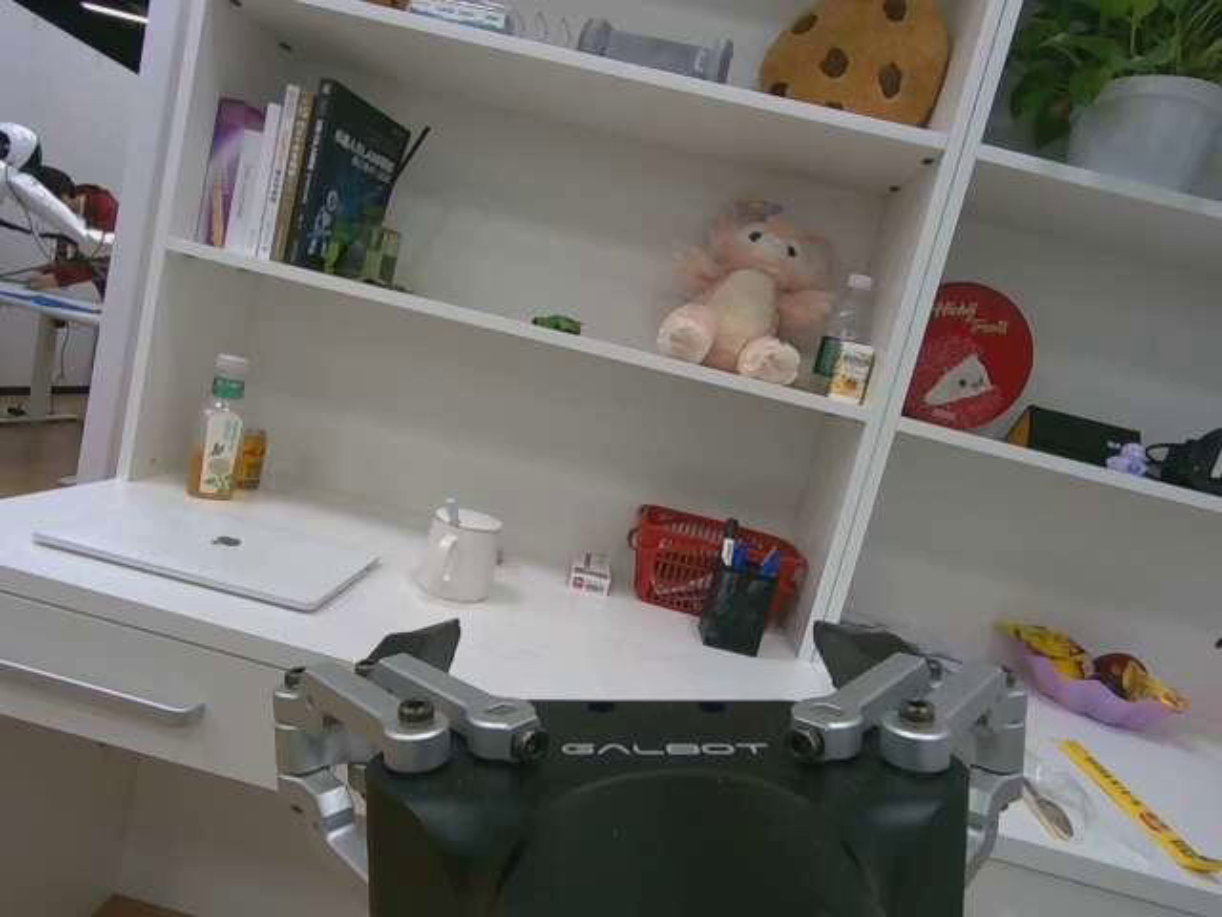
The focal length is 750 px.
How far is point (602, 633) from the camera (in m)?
0.932
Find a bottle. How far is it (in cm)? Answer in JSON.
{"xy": [218, 434], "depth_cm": 104.6}
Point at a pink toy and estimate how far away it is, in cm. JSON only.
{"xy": [760, 285], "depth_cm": 107.3}
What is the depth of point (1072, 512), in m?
1.193
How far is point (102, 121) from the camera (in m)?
4.566
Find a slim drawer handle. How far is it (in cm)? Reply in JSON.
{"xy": [167, 715], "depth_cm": 69.7}
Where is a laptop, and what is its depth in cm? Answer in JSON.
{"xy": [222, 553], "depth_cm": 83.9}
